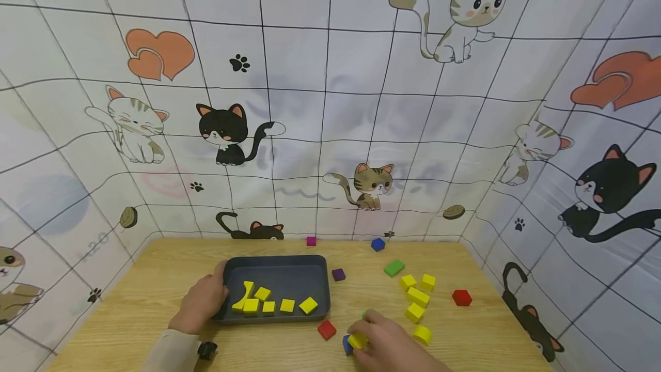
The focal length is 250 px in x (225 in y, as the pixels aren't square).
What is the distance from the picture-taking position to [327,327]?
54.4 cm

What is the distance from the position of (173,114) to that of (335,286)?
588 millimetres

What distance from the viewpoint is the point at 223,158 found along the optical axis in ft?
1.95

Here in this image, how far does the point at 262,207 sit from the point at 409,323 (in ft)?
1.60

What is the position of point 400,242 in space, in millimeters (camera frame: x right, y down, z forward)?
(242, 204, 804)

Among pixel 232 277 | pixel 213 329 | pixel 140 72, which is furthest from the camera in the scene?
pixel 232 277

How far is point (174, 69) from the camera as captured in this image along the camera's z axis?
0.45m

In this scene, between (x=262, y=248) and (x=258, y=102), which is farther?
(x=262, y=248)

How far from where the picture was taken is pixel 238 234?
0.77 metres

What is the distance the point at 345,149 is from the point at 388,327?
16.29 inches

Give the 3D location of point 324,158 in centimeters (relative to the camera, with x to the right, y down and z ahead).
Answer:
(-0.5, -7.8, 61.5)

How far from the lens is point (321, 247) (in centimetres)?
76.7

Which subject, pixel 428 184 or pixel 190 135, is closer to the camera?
pixel 190 135

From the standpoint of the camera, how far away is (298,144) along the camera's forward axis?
22.90 inches

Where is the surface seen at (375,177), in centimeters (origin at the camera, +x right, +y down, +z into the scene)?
(12.7, -2.8, 63.9)

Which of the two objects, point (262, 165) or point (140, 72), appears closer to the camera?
point (140, 72)

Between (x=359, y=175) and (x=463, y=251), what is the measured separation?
475 mm

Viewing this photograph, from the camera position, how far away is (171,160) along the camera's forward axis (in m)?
0.59

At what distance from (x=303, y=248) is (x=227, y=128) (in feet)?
1.42

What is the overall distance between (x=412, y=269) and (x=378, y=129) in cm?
45.6

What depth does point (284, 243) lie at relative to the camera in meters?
0.76

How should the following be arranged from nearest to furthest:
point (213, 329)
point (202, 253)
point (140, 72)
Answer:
1. point (140, 72)
2. point (213, 329)
3. point (202, 253)

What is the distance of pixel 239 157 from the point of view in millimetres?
594
